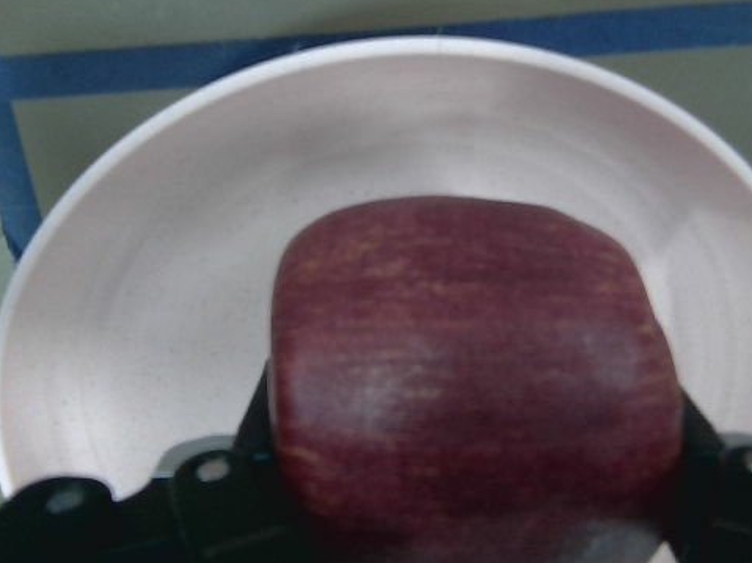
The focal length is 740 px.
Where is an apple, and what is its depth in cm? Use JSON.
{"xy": [478, 394], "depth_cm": 10.5}
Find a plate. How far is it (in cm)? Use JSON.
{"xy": [127, 348], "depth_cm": 18.4}
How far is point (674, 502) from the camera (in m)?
0.115
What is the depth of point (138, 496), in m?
0.108
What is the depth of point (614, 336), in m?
0.113
